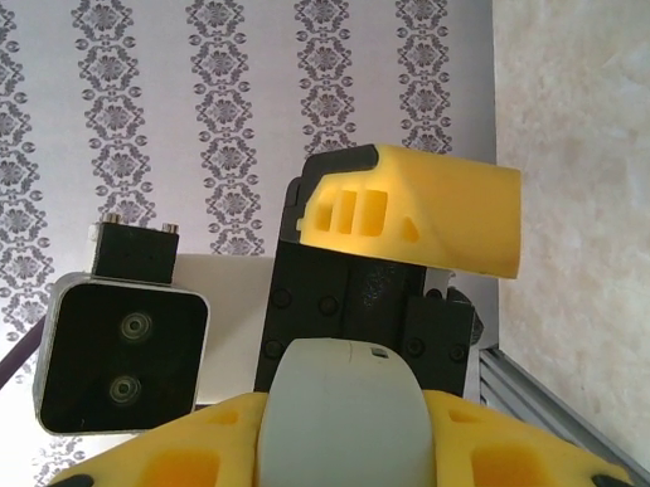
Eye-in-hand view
please estimate depth for the spot at pixel column 368, row 327
Answer in centimetres. Approx. 16.2 centimeters
I wonder if the spot at pixel column 571, row 331 is further away from the camera than the spot at pixel column 241, row 438. True or false? True
How far does the spot at pixel column 203, row 441 lie from the point of view of this shot, in centimetres? Approx. 7.4 centimeters
Looking at this photo, what's the depth of the spot at pixel column 154, row 47, in centimetres? Approx. 62.0 centimeters
Work out how far the spot at pixel column 544, row 160 is from the camera's viewpoint. Answer in centimetres. Approx. 50.5 centimeters
